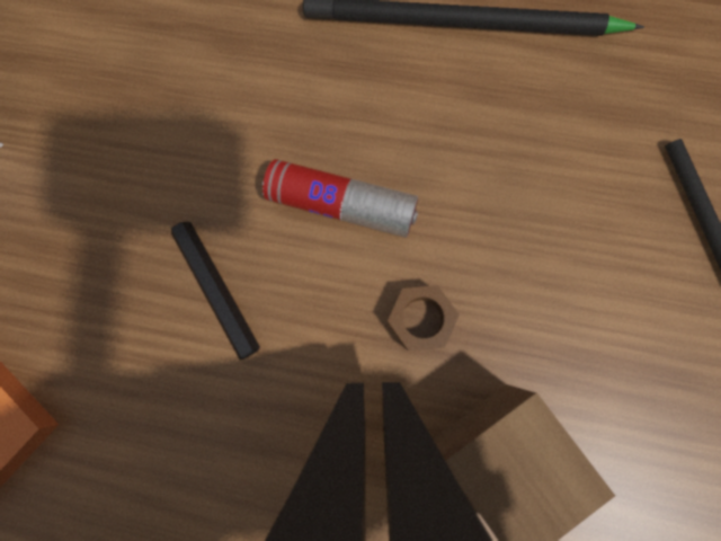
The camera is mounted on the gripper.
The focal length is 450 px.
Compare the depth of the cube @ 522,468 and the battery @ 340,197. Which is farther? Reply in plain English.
Given the cube @ 522,468 and the battery @ 340,197, the farther one from the lens is the battery.
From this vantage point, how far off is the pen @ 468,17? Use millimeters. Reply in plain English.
The pen @ 468,17 sits 159 millimeters from the camera.
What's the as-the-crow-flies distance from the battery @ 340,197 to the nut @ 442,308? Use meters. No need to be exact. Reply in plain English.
Measured in 3D, the distance from the battery @ 340,197 to the nut @ 442,308 is 0.05 meters.
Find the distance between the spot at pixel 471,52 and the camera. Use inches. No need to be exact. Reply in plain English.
In this image, the depth of the spot at pixel 471,52 is roughly 6 inches.
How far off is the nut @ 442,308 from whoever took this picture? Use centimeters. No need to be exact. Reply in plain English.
The estimated depth of the nut @ 442,308 from the camera is 14 centimeters.
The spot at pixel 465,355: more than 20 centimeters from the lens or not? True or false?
False.
